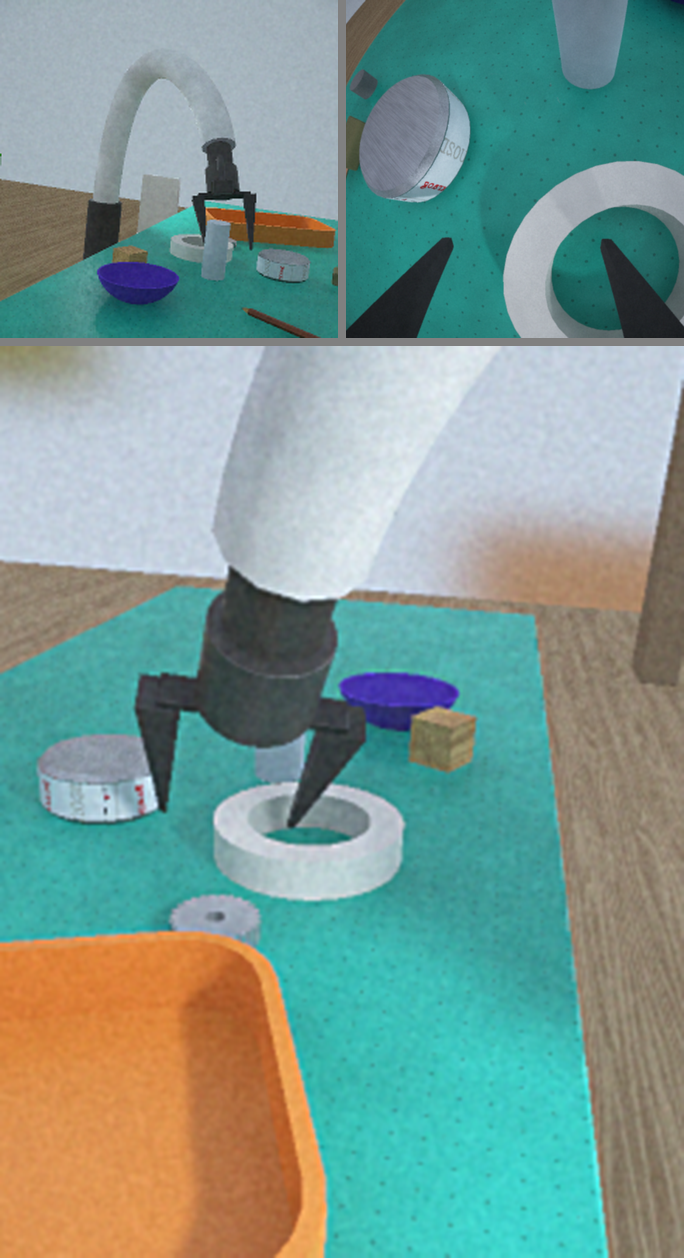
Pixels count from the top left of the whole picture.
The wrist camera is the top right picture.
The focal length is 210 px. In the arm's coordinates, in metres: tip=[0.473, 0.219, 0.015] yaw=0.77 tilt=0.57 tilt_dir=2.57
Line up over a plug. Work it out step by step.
Plug: pixel (349, 147)
Spot straight below the gripper: (531, 242)
Error right in the image ≈ -0.169 m
Error up in the image ≈ 0.066 m
Image right, in the arm's axes = (cos(yaw), sin(yaw)) = (cos(0.77), sin(0.77)) = (0.718, 0.696)
Image up, in the arm's axes = (-sin(yaw), cos(yaw)) = (-0.696, 0.718)
Move = error right · image right + error up · image up = -0.169 · (0.718, 0.696) + 0.066 · (-0.696, 0.718) = (-0.167, -0.070) m
New position = tip + move = (0.473, 0.219) + (-0.167, -0.070) = (0.306, 0.149) m
Distance to move = √((-0.167)² + (-0.070)²) = 0.181 m
Lined up to begin with (within 0.02 m)? 0.181 ≥ 0.02, so no
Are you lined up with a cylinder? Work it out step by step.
Cylinder: pixel (589, 39)
Spot straight below the gripper: (531, 242)
Error right in the image ≈ 0.037 m
Error up in the image ≈ 0.093 m
Image right, in the arm's axes = (cos(yaw), sin(yaw)) = (cos(0.77), sin(0.77)) = (0.718, 0.696)
Image up, in the arm's axes = (-sin(yaw), cos(yaw)) = (-0.696, 0.718)
Move = error right · image right + error up · image up = 0.037 · (0.718, 0.696) + 0.093 · (-0.696, 0.718) = (-0.038, 0.093) m
New position = tip + move = (0.473, 0.219) + (-0.038, 0.093) = (0.435, 0.312) m
Distance to move = √((-0.038)² + 0.093²) = 0.100 m
Lined up (within 0.02 m)? 0.100 ≥ 0.02, so no
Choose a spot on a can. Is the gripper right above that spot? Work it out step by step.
Can: pixel (414, 140)
Spot straight below the gripper: (531, 242)
Error right in the image ≈ -0.059 m
Error up in the image ≈ 0.053 m
Image right, in the arm's axes = (cos(yaw), sin(yaw)) = (cos(0.77), sin(0.77)) = (0.718, 0.696)
Image up, in the arm's axes = (-sin(yaw), cos(yaw)) = (-0.696, 0.718)
Move = error right · image right + error up · image up = -0.059 · (0.718, 0.696) + 0.053 · (-0.696, 0.718) = (-0.079, -0.003) m
New position = tip + move = (0.473, 0.219) + (-0.079, -0.003) = (0.394, 0.216) m
Distance to move = √((-0.079)² + (-0.003)²) = 0.079 m
Lined up (within 0.02 m)? 0.079 ≥ 0.02, so no
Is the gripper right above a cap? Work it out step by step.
Cap: pixel (364, 84)
Spot straight below the gripper: (531, 242)
Error right in the image ≈ -0.182 m
Error up in the image ≈ 0.139 m
Image right, in the arm's axes = (cos(yaw), sin(yaw)) = (cos(0.77), sin(0.77)) = (0.718, 0.696)
Image up, in the arm's axes = (-sin(yaw), cos(yaw)) = (-0.696, 0.718)
Move = error right · image right + error up · image up = -0.182 · (0.718, 0.696) + 0.139 · (-0.696, 0.718) = (-0.227, -0.027) m
New position = tip + move = (0.473, 0.219) + (-0.227, -0.027) = (0.246, 0.192) m
Distance to move = √((-0.227)² + (-0.027)²) = 0.229 m
Lined up (within 0.02 m)? 0.229 ≥ 0.02, so no
